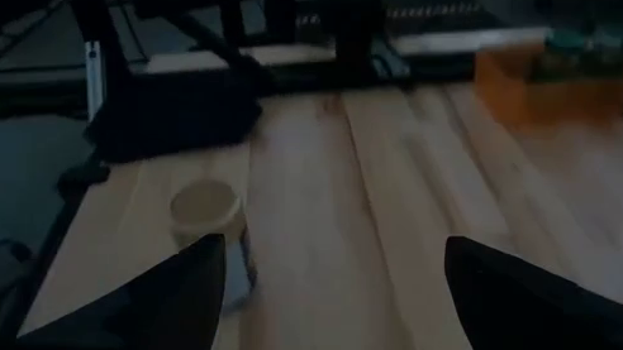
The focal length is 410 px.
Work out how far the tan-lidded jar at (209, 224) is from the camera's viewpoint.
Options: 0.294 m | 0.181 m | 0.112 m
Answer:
0.294 m
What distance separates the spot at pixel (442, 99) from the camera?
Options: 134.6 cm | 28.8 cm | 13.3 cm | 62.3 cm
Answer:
62.3 cm
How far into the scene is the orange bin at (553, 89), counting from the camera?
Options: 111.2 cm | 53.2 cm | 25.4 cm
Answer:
53.2 cm
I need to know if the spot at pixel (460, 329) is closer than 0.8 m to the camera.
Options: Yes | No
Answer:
Yes
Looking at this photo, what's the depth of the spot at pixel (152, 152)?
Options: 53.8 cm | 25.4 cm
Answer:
53.8 cm
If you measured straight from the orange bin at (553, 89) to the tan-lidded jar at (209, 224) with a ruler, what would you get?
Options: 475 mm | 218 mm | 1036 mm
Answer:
475 mm
